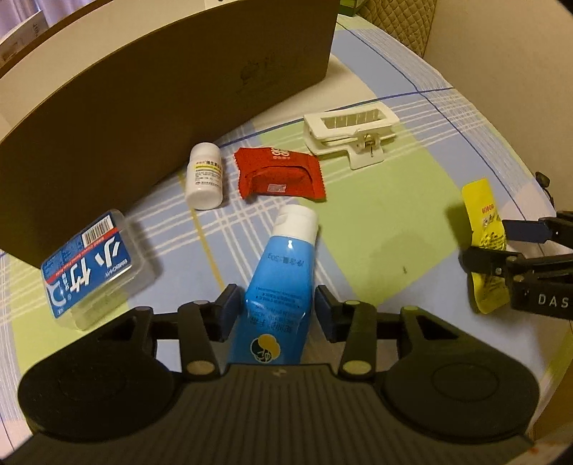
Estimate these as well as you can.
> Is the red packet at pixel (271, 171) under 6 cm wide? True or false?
True
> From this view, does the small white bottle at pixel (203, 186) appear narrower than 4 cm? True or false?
True
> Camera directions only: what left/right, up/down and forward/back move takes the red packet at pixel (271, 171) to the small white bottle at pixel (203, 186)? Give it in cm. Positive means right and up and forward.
(-4.4, -1.0, -0.8)
